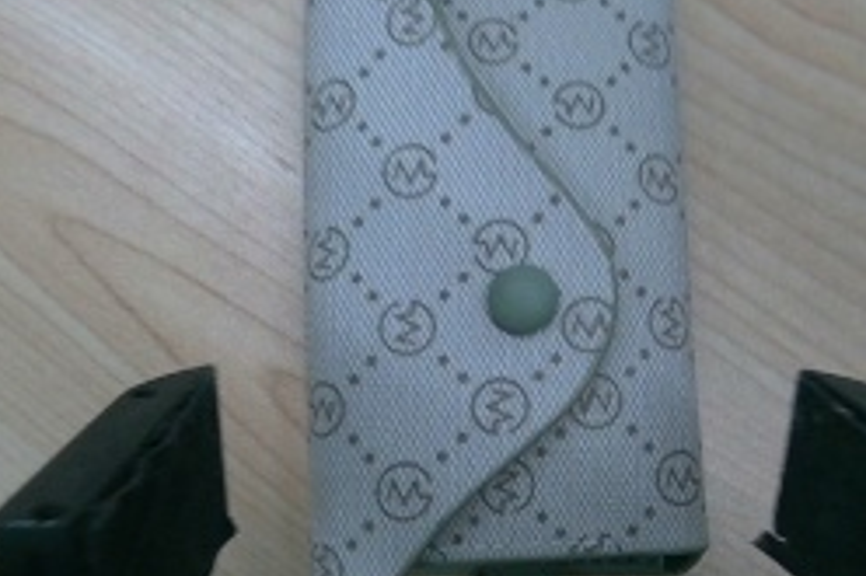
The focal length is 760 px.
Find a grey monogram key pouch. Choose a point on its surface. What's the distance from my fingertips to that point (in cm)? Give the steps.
Where the fingertips would meet: at (494, 420), depth ≈ 11.2 cm
Grey monogram key pouch: at (504, 406), depth ≈ 11.2 cm
Ahead = object depth − fingertip depth = 11.2 − 11.2 = 0.0 cm
Right of the fingertips ≈ 0.1 cm
Down from the fingertips ≈ -0.2 cm
Straight-line distance = √(ahead² + right² + down²) = √(0.0² + 0.1² + (-0.2)²) = 0.2 cm
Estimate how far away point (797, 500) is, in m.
0.090
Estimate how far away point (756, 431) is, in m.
0.140
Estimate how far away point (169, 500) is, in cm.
7.8
